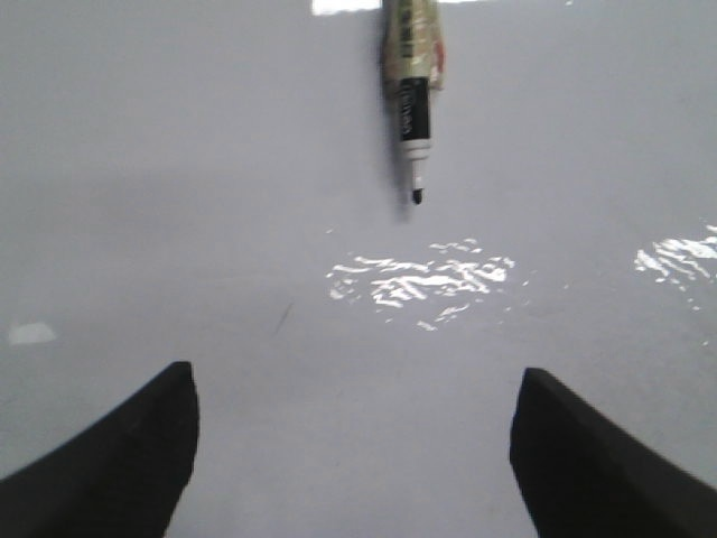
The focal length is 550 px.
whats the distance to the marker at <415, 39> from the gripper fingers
18.1cm.
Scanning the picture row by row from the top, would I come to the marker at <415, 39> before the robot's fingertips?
Yes.
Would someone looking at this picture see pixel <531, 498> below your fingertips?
Yes.
